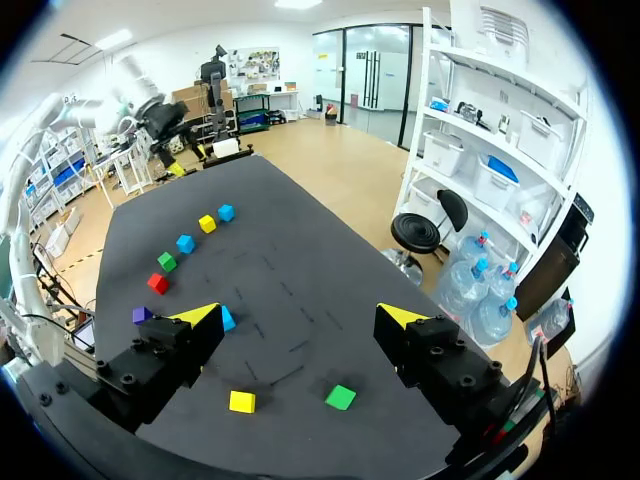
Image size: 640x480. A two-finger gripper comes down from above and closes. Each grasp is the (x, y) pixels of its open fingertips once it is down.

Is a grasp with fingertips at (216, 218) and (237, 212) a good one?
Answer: Yes

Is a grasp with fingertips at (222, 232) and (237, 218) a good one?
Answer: No

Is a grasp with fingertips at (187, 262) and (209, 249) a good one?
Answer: No

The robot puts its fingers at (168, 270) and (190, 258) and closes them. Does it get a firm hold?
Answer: No

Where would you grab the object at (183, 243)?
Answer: [[176, 252], [197, 241]]

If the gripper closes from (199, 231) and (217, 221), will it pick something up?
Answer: Yes

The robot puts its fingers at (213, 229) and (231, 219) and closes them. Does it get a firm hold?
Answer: No

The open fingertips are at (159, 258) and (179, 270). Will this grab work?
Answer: Yes

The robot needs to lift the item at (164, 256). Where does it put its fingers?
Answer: [[156, 269], [182, 261]]

